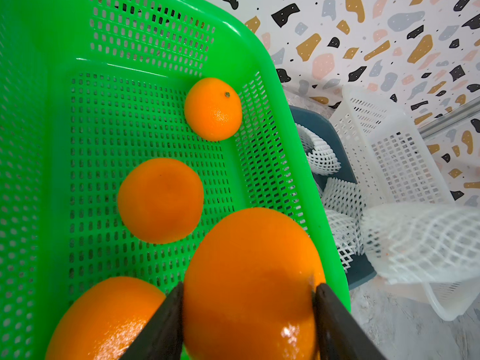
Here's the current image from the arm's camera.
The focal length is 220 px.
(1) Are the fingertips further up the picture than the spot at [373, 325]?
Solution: yes
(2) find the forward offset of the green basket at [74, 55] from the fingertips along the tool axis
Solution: 19.7 cm
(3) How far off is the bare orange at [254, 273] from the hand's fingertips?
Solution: 2.2 cm
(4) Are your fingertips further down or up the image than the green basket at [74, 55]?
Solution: down
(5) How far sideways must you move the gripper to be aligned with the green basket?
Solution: 18.3 cm to the left
